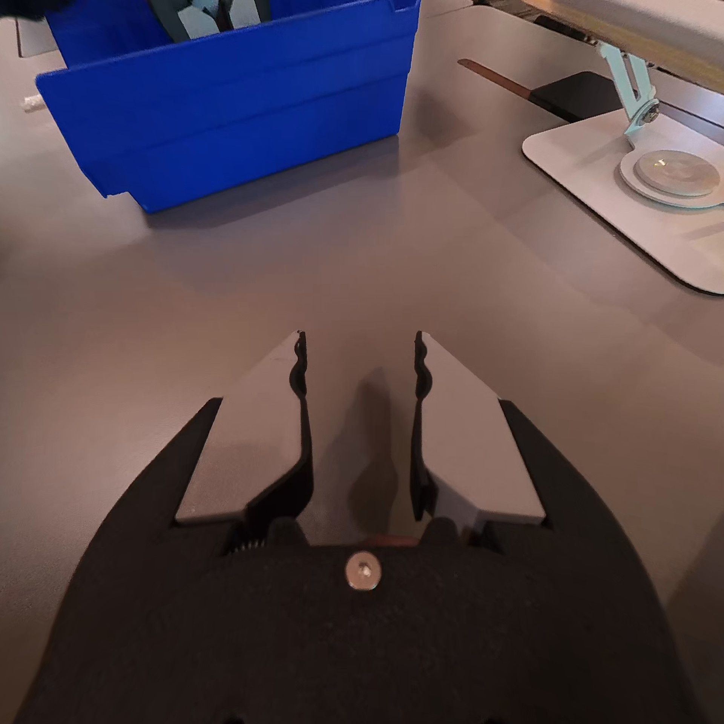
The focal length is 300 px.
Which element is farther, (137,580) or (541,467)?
(541,467)

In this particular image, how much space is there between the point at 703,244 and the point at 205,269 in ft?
1.260

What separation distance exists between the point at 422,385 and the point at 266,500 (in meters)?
0.064

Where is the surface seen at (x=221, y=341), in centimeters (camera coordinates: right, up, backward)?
(-9.7, 1.4, -21.0)

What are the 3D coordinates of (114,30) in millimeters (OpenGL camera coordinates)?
(-248, 332, -304)

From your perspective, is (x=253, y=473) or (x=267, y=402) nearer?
(x=253, y=473)

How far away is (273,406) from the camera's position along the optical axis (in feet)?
0.292

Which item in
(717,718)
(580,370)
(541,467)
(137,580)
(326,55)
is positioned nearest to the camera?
(137,580)

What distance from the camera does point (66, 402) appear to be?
0.632 ft

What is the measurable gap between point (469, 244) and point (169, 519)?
0.256 m

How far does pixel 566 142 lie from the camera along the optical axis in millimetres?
301

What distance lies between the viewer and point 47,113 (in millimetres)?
382

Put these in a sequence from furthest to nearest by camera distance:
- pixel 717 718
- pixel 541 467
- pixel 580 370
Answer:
pixel 580 370
pixel 717 718
pixel 541 467

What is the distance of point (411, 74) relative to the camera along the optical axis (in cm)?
39.4

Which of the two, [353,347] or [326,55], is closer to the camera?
[353,347]

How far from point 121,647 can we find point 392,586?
0.038m

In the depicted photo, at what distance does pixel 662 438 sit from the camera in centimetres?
16.8

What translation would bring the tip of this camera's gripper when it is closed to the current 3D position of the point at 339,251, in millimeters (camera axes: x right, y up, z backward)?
(-18, 76, -95)

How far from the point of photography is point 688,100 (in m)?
0.336

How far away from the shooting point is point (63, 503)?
0.164 meters

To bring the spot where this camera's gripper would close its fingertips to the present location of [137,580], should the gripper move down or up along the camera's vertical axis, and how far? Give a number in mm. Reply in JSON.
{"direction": "down", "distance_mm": 51}

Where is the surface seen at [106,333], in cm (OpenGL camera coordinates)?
(-18.3, 2.0, -21.7)

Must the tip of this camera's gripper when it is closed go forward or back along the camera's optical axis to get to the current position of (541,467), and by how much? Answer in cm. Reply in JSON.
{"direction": "back", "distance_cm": 8.1}

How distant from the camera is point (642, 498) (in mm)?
155

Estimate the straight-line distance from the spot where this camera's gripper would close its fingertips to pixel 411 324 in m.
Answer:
0.069

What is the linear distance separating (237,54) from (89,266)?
0.645ft

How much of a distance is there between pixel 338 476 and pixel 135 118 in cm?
28.2
